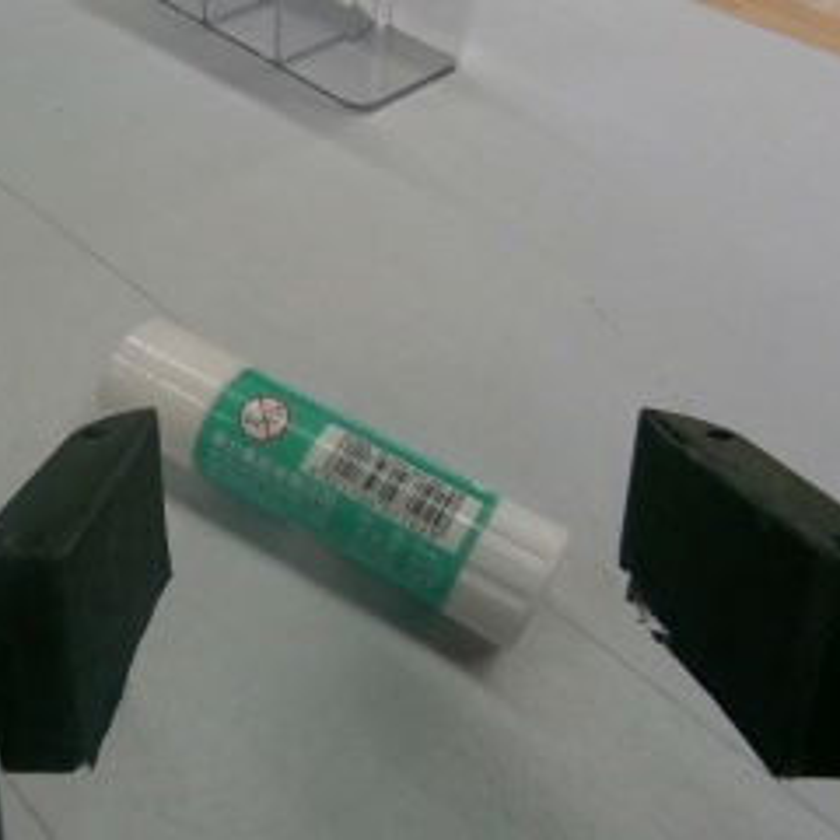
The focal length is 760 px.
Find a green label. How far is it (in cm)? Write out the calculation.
Pixel: (393, 509)
Endpoints: (207, 416), (468, 552)
Span in the image = sqrt((468 - 207)^2 + (552 - 416)^2) = 294 px
Actual span ≈ 5.6 cm
Depth = focal length * actual span / span in the image = 760 * 5.6 / 294 = 14.5 cm
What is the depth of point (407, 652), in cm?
14.7
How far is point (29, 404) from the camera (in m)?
0.18
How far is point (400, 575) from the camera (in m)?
0.14
